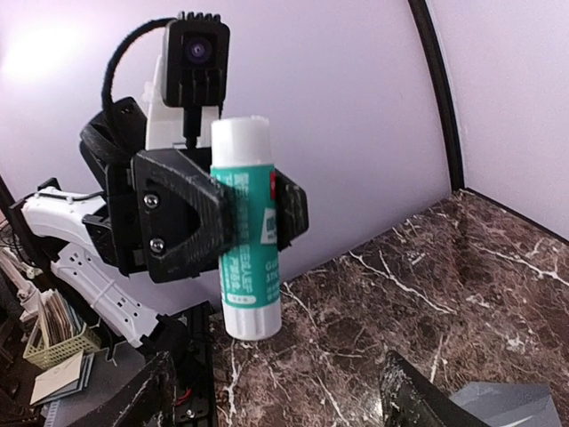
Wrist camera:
Across, is the small white cap at <240, 140> bigger than 1 centimetre? Yes
Find the depth of the glue stick. Use cm. 9.9
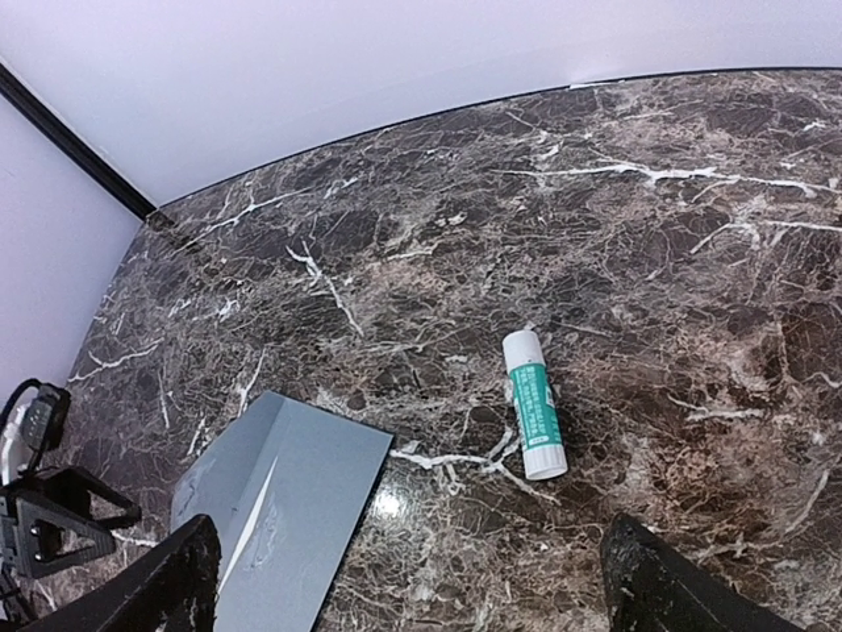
Across, is the glue stick bigger than 1 centimetre? Yes
Find the depth of the glue stick. Use cm. 22.6
